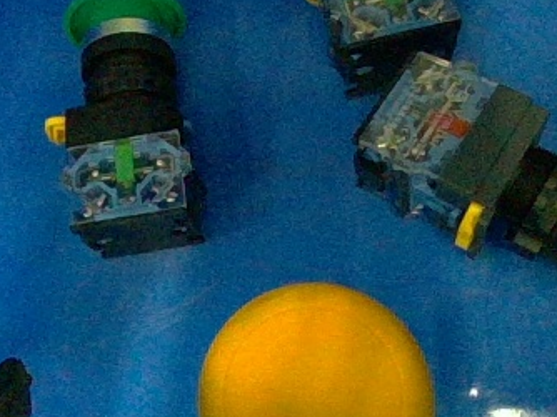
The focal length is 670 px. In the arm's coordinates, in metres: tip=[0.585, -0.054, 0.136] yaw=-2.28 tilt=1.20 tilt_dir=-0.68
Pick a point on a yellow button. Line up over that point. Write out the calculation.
Yellow button: at (316, 401)
Going straight down, the gripper lands at: (294, 377)
Offset right in the image ≈ 0.003 m
Offset up in the image ≈ -0.002 m
Image right, in the arm's axes = (cos(yaw), sin(yaw)) = (cos(-2.28), sin(-2.28)) = (-0.651, -0.759)
Image up, in the arm's axes = (-sin(yaw), cos(yaw)) = (0.759, -0.651)
Move = offset right * image right + offset up * image up = 0.003 * (-0.651, -0.759) + (-0.002) * (0.759, -0.651) = (-0.003, -0.001) m
Target = tip + move = (0.585, -0.054) + (-0.003, -0.001) = (0.582, -0.055) m
Distance to move = sqrt((-0.003)^2 + (-0.001)^2) = 0.003 m
Already lined up (within 0.02 m)? 0.003 < 0.02, so yes
